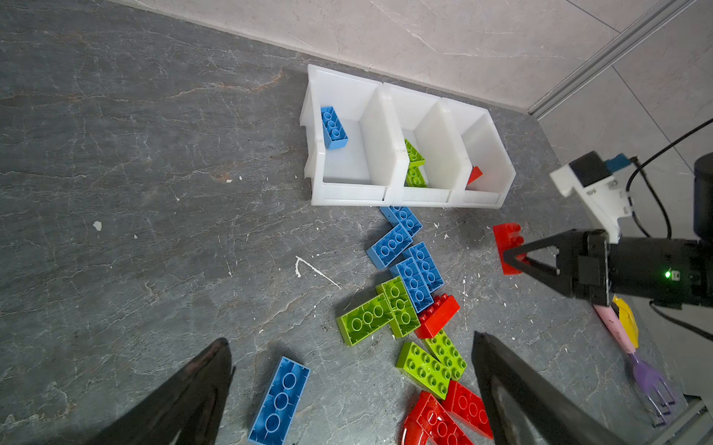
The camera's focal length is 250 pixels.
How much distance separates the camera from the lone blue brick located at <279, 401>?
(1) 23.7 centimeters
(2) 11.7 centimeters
(1)
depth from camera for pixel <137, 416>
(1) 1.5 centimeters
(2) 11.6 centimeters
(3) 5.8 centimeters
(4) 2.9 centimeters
(3)
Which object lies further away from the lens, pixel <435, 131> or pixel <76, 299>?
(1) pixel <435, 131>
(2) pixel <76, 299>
(1)
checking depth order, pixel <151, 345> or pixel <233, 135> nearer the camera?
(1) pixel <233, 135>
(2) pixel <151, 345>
(2)
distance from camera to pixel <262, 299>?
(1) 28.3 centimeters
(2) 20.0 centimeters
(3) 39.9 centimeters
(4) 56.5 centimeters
(1)
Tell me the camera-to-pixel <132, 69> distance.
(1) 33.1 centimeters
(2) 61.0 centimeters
(1)
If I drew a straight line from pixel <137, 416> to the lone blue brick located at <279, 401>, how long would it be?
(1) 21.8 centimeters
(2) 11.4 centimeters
(1)
